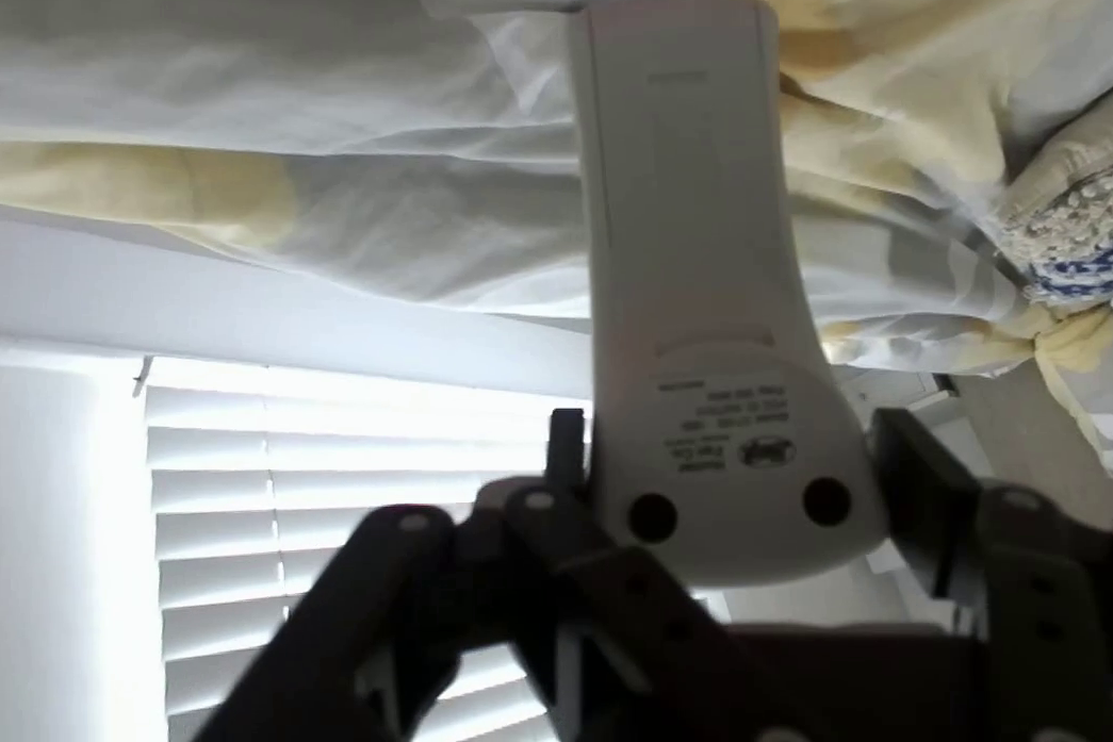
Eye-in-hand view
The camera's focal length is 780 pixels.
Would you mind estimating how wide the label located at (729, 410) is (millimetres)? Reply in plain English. The width of the label located at (729, 410) is 22 mm.
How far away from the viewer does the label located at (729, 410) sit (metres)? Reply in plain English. The label located at (729, 410) has a depth from the camera of 0.146 m.
